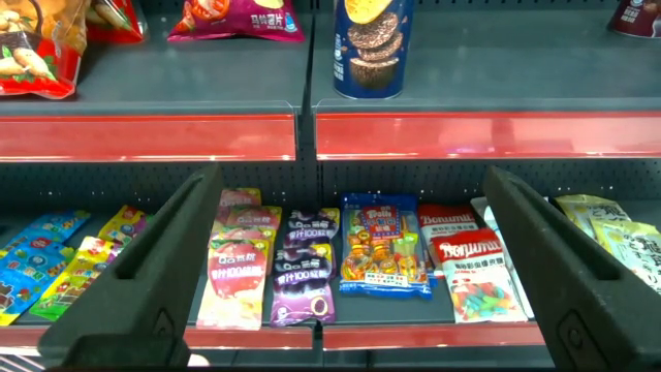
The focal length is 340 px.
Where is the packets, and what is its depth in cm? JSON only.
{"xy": [383, 252], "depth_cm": 62.9}
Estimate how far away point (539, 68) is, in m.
0.334
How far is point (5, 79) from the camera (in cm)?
29.3
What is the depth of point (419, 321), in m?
0.570
